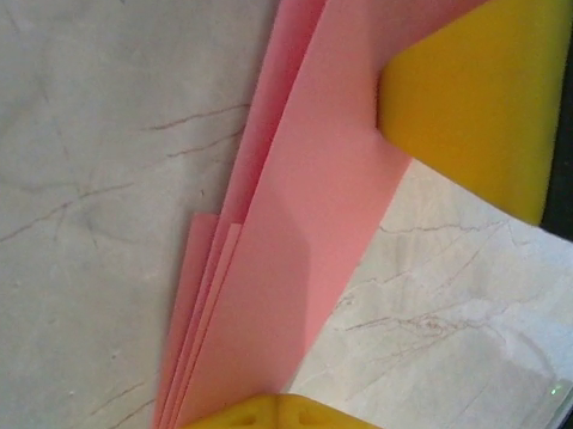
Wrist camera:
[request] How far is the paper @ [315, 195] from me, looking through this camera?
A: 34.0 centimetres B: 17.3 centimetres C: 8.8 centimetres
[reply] C
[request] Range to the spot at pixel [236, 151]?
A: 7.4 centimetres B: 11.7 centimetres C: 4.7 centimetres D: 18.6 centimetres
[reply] A
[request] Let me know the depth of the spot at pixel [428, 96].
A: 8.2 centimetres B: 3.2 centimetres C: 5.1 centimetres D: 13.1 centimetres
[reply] A
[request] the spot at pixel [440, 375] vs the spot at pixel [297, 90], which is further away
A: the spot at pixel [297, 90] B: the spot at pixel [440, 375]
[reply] B
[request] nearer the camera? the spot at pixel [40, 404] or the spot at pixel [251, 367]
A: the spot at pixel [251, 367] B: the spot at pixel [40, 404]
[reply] B
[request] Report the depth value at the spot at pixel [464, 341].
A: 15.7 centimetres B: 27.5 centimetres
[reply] A
